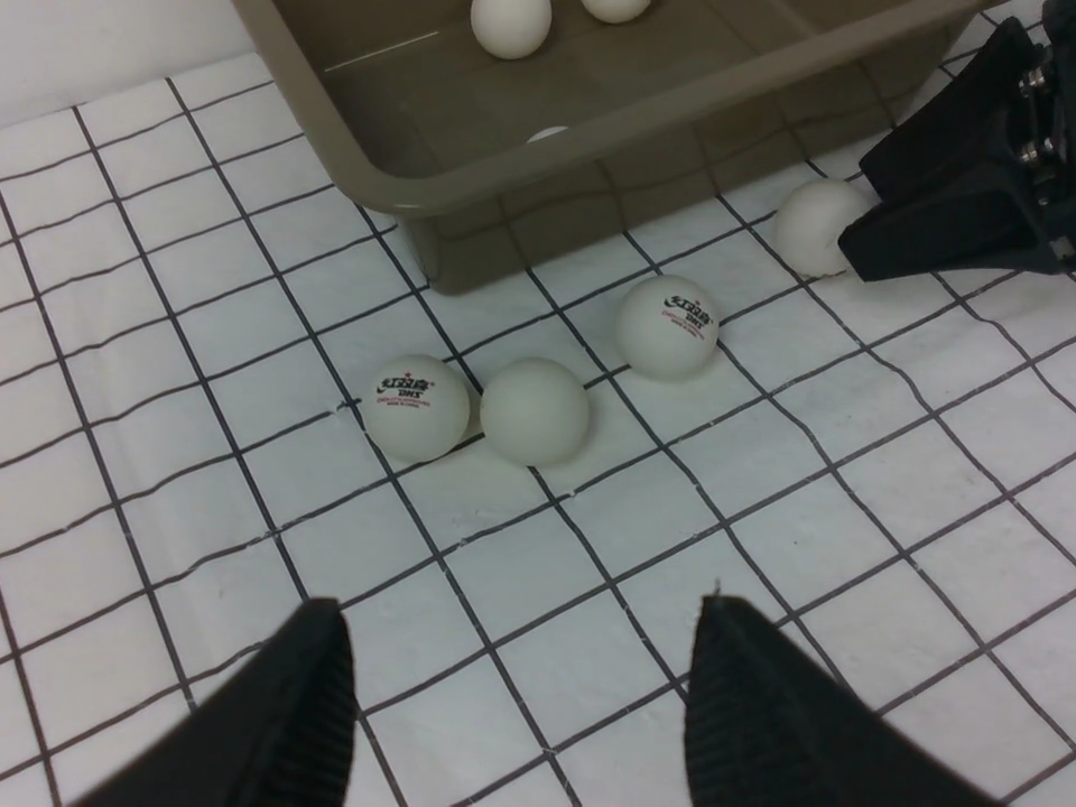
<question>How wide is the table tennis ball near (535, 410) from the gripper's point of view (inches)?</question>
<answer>roughly 1.6 inches</answer>
